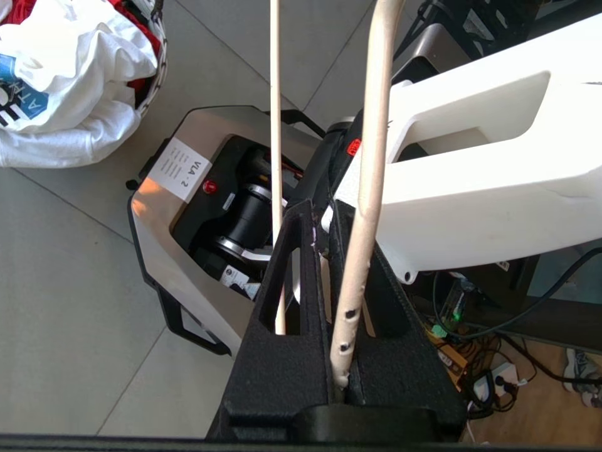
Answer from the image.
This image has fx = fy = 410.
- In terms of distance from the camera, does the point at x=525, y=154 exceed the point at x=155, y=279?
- no
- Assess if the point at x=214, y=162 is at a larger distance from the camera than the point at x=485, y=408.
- no
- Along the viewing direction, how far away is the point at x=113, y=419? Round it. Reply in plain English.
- 96 cm or so.
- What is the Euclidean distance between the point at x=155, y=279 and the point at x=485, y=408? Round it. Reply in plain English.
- Best guess: 127 cm.
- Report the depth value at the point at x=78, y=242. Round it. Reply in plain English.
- Depth: 93 cm.
